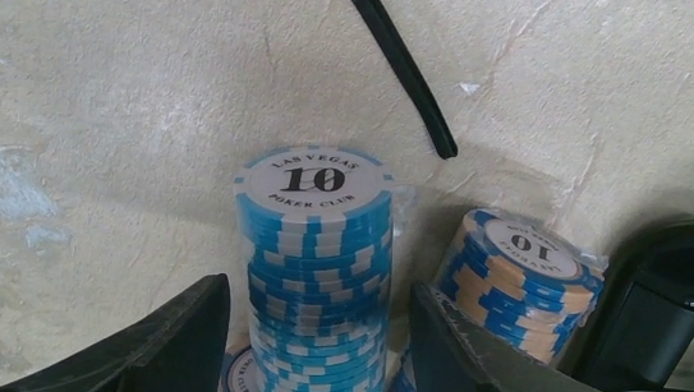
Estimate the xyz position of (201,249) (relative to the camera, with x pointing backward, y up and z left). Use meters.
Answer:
(-0.172, -0.017, 0.045)

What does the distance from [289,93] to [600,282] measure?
9.5 cm

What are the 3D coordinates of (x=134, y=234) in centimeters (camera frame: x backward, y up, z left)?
(-16.9, -1.2, 6.5)

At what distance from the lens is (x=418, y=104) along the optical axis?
148 millimetres

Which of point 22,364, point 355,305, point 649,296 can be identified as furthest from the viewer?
point 22,364

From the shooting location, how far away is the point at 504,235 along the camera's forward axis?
147 millimetres

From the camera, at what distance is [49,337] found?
188 mm

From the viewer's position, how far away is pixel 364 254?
0.131m

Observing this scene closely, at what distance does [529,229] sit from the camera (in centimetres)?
15.9

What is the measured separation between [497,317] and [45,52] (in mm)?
135

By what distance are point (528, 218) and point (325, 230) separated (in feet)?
0.243

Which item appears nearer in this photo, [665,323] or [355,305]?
[355,305]

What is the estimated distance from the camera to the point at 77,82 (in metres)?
0.146

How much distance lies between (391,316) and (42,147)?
11.8cm

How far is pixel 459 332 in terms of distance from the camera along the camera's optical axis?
0.101 meters

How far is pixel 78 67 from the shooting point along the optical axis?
14.4 cm

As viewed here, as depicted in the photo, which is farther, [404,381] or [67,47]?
[404,381]

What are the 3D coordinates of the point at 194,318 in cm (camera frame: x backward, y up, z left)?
(-11.3, -2.5, 3.1)

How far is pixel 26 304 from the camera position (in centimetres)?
18.1

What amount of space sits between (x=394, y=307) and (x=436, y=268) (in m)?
0.020

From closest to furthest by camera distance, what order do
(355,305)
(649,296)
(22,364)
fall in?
1. (355,305)
2. (649,296)
3. (22,364)

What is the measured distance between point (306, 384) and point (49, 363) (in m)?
0.107
